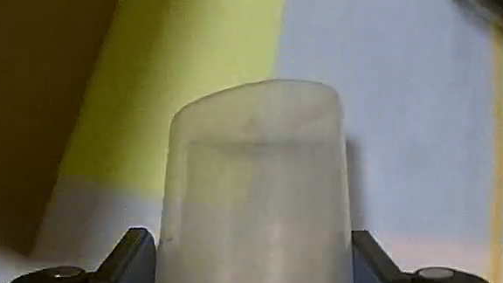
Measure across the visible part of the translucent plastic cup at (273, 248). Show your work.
True size ≈ 4.1 cm
Endpoints: (157, 250), (351, 247)
Apparent size = √((351 - 157)² + (250 - 247)²) = 194 px
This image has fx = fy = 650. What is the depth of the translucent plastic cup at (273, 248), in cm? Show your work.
Depth = focal length × true size / apparent size = 650 × 4.1 / 194 = 13.7 cm
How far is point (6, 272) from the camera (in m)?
0.174
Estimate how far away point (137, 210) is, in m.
0.181
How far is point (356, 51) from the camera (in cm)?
19.8
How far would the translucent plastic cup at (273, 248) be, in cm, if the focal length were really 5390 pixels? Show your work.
Depth = focal length × true size / apparent size = 5390 × 4.1 / 194 = 113.9 cm
